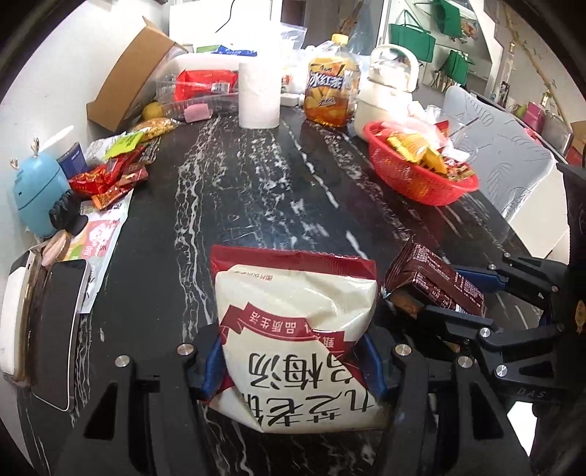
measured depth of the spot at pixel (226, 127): 36 centimeters
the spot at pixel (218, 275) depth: 9 centimeters
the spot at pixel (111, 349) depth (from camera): 11 centimeters
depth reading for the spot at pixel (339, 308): 8 centimeters
